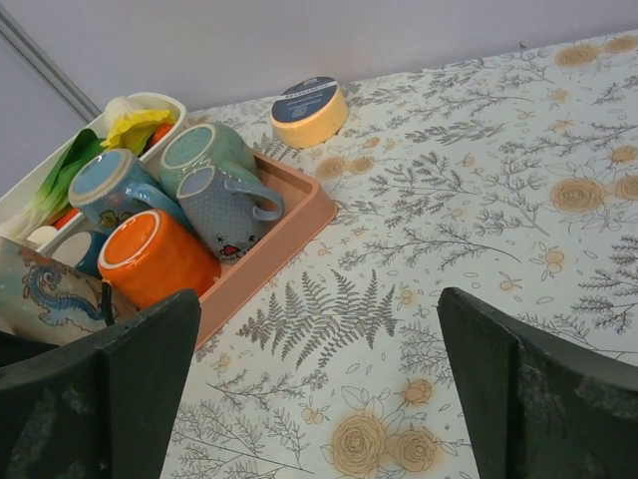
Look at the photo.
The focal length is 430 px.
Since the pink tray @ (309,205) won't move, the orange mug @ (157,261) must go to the right in the image to meet it.
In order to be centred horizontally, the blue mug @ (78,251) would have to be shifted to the right.
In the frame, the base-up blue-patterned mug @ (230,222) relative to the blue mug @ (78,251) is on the right.
